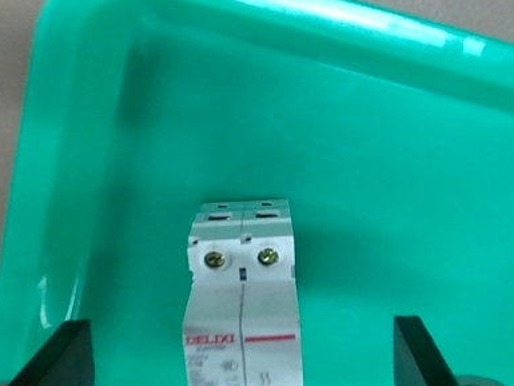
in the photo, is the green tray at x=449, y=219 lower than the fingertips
no
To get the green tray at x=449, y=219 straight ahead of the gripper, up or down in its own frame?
up
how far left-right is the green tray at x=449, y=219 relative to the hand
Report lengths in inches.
3.3 inches to the right
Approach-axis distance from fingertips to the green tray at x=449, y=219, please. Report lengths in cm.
around 5.4 centimetres
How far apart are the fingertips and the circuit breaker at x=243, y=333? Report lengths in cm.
around 1.0 centimetres
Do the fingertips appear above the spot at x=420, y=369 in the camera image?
yes
